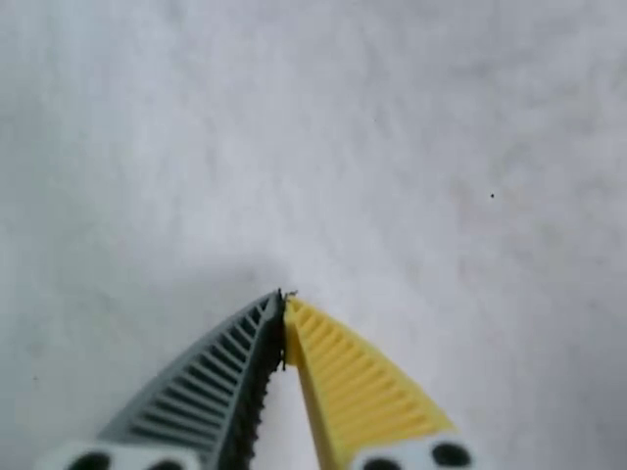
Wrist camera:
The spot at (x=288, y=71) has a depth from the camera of 14.6 cm.
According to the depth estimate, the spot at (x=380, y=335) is 13.6 cm from the camera.
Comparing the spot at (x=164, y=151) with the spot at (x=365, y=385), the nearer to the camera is the spot at (x=365, y=385).
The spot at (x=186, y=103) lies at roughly 14.6 cm from the camera.
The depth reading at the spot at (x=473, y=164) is 14.1 cm.
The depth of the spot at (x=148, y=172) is 14.4 cm.
